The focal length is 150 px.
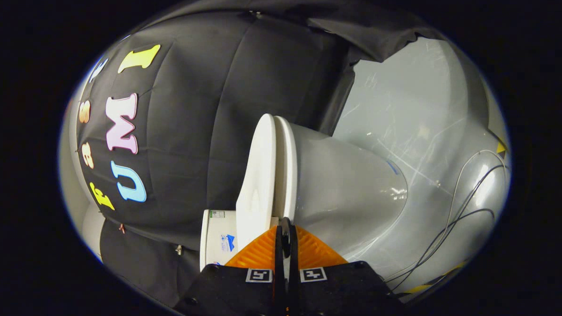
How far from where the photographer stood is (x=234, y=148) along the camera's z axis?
713mm

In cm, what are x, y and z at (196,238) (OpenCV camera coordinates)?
(-68.0, 71.8, 93.0)

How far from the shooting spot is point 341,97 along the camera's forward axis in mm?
664

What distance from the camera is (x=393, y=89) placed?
1.362 feet

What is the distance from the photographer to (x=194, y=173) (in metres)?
0.721

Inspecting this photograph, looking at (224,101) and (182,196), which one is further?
(182,196)

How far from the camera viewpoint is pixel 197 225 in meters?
0.877

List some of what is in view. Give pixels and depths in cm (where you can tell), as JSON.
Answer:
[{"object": "lid", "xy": [256, 178]}, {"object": "white tank", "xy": [216, 239], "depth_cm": 43.5}, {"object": "seat", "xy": [285, 164]}, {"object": "glossy grey floor", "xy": [405, 98], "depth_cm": 36.7}, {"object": "black cloth wall", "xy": [202, 131], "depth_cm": 64.0}]

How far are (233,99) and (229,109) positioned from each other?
5.5cm

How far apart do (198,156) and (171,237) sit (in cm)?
91.1

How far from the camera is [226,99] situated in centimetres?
60.1

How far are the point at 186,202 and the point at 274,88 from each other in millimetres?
874

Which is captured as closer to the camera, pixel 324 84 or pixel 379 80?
pixel 379 80

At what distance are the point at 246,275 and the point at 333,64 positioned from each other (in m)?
0.874

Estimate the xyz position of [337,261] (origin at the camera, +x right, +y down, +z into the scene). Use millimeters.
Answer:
(35, 76, 72)

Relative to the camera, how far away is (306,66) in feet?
1.957

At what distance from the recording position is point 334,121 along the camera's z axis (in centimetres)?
68.0

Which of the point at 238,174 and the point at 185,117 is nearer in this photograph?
the point at 185,117
